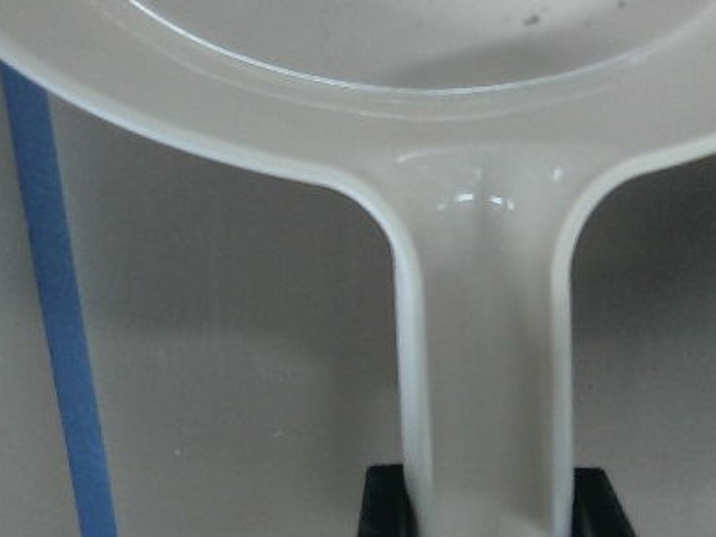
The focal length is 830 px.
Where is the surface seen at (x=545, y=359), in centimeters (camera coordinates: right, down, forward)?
(3.4, 1.7, 14.9)

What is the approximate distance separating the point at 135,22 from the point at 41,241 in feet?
0.20

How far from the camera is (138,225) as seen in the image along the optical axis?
21.1cm

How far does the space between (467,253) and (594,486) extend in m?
0.05

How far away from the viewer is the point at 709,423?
0.727ft

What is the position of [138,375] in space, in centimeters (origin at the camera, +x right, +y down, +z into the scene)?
(-5.7, 2.8, 22.1)

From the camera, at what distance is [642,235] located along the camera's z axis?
0.21 metres

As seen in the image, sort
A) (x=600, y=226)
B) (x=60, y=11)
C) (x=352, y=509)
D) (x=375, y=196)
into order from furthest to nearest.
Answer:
(x=352, y=509) → (x=600, y=226) → (x=60, y=11) → (x=375, y=196)

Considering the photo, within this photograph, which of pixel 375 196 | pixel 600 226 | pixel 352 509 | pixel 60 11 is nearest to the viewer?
pixel 375 196

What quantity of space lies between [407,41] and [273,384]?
9.4cm

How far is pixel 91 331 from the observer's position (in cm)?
21.8

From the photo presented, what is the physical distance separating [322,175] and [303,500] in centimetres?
11.6

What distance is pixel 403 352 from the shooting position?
0.15 m

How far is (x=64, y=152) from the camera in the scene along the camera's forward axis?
0.21 m

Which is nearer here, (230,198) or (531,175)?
(531,175)

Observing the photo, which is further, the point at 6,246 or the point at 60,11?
the point at 6,246

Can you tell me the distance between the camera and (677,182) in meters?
0.21

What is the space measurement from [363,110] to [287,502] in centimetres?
11.0

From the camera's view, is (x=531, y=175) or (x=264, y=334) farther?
(x=264, y=334)

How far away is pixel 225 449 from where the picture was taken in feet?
0.74

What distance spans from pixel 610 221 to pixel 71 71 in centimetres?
13.0

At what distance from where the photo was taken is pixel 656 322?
0.704 ft

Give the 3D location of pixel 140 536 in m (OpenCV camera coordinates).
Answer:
(-0.060, 0.075, 0.232)
